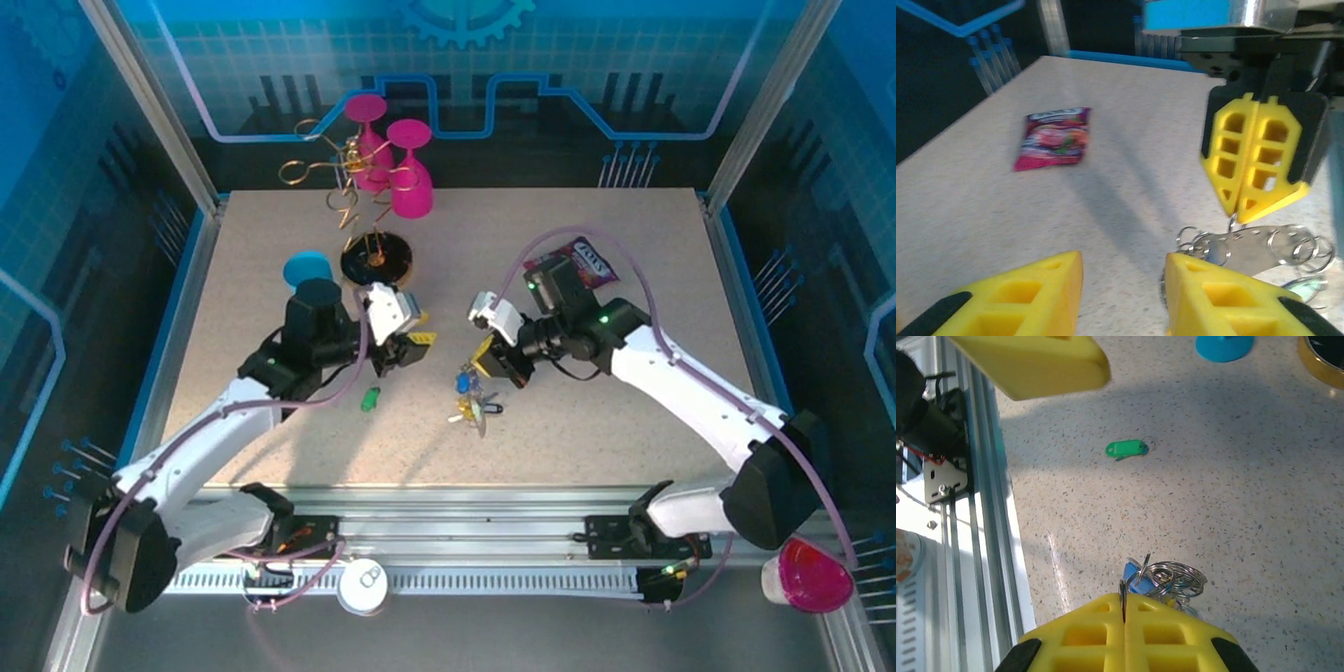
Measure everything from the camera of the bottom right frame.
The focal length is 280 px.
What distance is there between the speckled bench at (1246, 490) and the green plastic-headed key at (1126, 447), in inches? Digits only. 6
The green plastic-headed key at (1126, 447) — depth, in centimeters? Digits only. 34
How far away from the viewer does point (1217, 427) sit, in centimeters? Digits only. 32
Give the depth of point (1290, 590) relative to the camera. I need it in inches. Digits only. 10
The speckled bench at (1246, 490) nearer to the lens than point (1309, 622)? No
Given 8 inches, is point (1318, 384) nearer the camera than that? No
